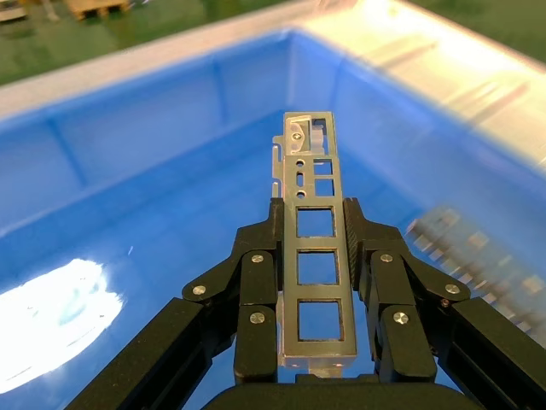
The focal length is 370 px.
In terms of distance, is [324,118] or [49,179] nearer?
[324,118]

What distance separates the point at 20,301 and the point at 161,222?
0.097 m

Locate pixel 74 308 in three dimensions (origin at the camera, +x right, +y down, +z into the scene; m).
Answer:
(-0.121, 0.064, 0.232)

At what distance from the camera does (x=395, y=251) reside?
0.407 feet

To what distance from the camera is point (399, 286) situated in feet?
0.353

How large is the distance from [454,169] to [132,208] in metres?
0.233

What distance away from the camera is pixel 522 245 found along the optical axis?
0.229 metres

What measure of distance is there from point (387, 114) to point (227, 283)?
0.212 meters

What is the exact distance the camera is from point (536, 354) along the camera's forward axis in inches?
3.26

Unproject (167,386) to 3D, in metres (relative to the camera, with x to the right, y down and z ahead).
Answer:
(-0.026, 0.045, 0.093)

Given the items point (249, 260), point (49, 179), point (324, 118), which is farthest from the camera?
point (49, 179)

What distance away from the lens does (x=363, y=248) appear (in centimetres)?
13.1

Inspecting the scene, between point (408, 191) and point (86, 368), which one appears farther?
point (408, 191)

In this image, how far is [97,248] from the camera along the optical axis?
260mm

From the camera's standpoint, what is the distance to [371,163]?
0.306m

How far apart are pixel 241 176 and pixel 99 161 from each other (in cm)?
10.6

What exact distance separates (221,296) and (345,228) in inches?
2.64

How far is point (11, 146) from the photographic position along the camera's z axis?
0.241 meters

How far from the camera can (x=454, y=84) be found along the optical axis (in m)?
0.404

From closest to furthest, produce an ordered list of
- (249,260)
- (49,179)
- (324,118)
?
(249,260), (324,118), (49,179)

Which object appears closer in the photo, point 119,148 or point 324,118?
point 324,118

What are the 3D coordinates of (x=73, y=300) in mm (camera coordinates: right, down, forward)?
(-124, 59, 236)
